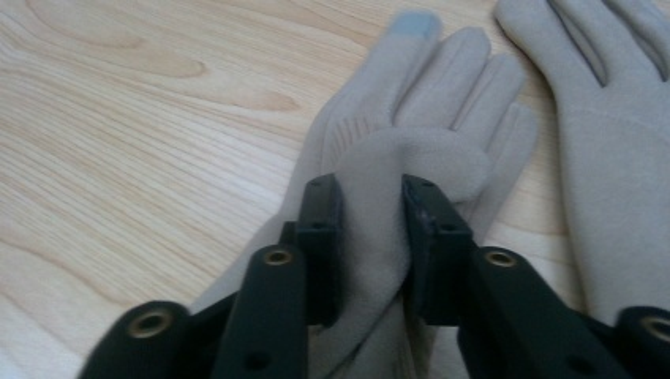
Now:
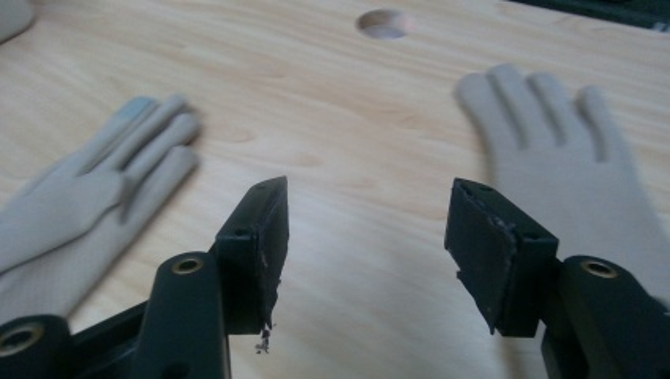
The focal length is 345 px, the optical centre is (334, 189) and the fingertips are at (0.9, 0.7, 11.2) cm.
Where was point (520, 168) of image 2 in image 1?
[604, 112]
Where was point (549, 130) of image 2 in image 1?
[647, 57]
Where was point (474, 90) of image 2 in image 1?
[521, 8]
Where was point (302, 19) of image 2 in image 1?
out of view
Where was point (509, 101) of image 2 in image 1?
[578, 20]
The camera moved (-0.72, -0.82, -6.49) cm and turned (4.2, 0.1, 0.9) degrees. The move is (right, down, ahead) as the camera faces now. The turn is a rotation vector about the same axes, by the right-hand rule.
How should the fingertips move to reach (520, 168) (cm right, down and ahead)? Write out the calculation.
Match in image 1: (604, 112)
Lens distortion: small
Corrected for the turn = (604, 112) rotated by (-4.2, -0.1, -0.9) degrees = (598, 134)
Disparity in x = 598 - 520 = 78 px
Pixels from centre = 598 - 334 = 264 px
Depth = (focal length * move right - pixels from centre * move ahead) / disparity = (345 * (-0.72) - 264 * (-6.49)) / 78 = (-248.4 - (-1713.36)) / 78 = 1464.96 / 78 = 18.8 cm
Right of the camera = (x - centre x) * depth / focal length = (520 - 334) * 18.8 / 345 = 10.1 cm
Down from the camera = (y - centre y) * depth / focal length = (168 - 189) * 18.8 / 345 = -1.1 cm
Offset = (right, down, depth) - fingertips = (10.1, -1.1, 18.8) - (0.9, 0.7, 11.2) = (9.2, -1.8, 7.6) cm
Would closing now pinch that exact spot? no
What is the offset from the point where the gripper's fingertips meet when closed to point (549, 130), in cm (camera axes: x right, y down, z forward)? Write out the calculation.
Match in image 1: (647, 57)
Lens distortion: small
Corrected for the turn = (647, 57) rotated by (-4.2, -0.1, -0.9) degrees = (636, 81)
Disparity in x = 636 - 549 = 87 px
Pixels from centre = 636 - 334 = 302 px
Depth = (focal length * move right - pixels from centre * move ahead) / disparity = (345 * (-0.72) - 302 * (-6.49)) / 87 = (-248.4 - (-1959.98)) / 87 = 1711.58 / 87 = 19.7 cm
Right of the camera = (x - centre x) * depth / focal length = (549 - 334) * 19.7 / 345 = 12.3 cm
Down from the camera = (y - centre y) * depth / focal length = (130 - 189) * 19.7 / 345 = -3.4 cm
Offset = (right, down, depth) - fingertips = (12.3, -3.4, 19.7) - (0.9, 0.7, 11.2) = (11.4, -4.1, 8.5) cm
Would closing now pinch that exact spot? no
